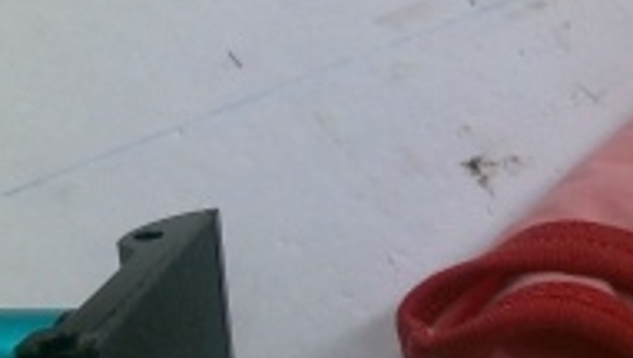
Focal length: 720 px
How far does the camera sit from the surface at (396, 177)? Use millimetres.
~146 mm
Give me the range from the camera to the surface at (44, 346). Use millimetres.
~66 mm
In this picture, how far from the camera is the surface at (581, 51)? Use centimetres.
~17.9 cm
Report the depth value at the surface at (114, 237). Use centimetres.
~13.2 cm
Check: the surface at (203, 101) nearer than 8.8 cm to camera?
No
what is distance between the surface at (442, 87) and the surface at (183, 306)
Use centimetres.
~9.9 cm
